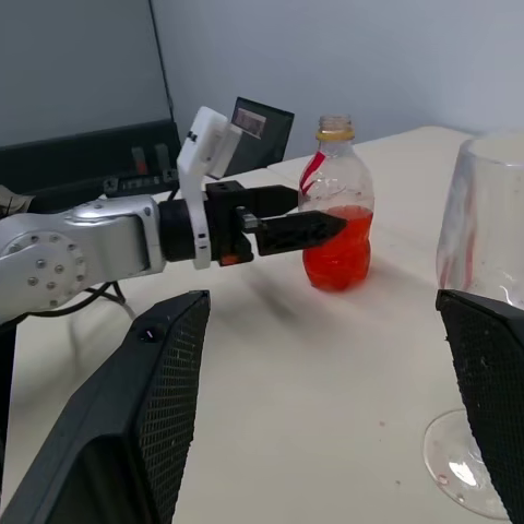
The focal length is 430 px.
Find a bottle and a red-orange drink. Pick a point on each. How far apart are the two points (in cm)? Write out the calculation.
Bottle: pixel (336, 180), depth ≈ 34.6 cm
Red-orange drink: pixel (336, 264), depth ≈ 37.8 cm
Difference in the image plane ≈ 6.7 cm
Depth difference = 37.8 − 34.6 = 3.2 cm
Total distance = √(difference in the image plane² + depth difference²) = √(6.7² + 3.2²) = 7.4 cm
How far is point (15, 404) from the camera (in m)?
0.313
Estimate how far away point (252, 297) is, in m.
0.402
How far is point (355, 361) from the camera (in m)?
0.320
